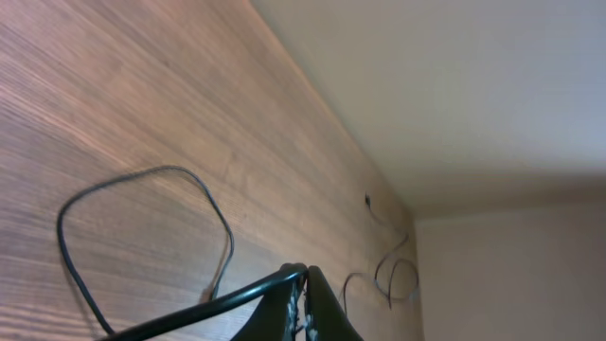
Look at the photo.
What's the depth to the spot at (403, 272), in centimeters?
94.3 centimeters.
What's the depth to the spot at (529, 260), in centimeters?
96.8 centimeters.
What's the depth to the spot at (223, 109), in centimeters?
41.6 centimeters.
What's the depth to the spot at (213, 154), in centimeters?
38.2 centimeters.
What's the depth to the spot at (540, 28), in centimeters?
52.4 centimeters.
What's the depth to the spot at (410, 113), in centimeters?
72.5 centimeters.
